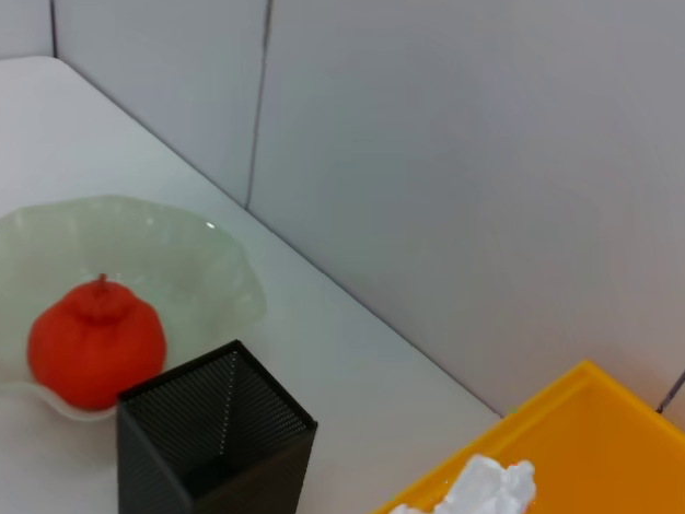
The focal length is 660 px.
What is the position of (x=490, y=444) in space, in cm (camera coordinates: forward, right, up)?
(32.8, 7.3, -9.3)

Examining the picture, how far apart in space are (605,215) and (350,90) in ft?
0.698

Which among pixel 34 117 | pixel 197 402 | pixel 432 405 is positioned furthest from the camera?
pixel 34 117

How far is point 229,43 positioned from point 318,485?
1.258 feet

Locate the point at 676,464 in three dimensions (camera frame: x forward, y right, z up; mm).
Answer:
(360, 181, -112)

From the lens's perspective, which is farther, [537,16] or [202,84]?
[202,84]

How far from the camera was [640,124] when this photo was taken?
356 mm

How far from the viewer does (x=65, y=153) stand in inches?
26.85

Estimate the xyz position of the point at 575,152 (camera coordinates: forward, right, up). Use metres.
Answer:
(0.388, 0.136, 0.061)

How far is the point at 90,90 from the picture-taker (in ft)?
2.619

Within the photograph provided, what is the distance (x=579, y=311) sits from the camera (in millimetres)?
421

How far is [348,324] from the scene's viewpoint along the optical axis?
553mm

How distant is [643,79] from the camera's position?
1.138 ft

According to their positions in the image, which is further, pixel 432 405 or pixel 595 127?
pixel 432 405

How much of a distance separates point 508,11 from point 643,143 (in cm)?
11.0

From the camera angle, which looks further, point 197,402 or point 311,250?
point 311,250

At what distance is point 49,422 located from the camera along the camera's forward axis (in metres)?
0.431

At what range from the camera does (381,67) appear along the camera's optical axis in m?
0.473

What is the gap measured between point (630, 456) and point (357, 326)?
238 millimetres

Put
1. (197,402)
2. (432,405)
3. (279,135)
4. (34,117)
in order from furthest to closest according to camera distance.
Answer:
(34,117), (279,135), (432,405), (197,402)

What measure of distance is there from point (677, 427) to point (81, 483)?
0.356 metres

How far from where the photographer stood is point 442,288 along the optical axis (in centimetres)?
50.0

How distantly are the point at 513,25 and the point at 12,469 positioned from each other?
0.396 m
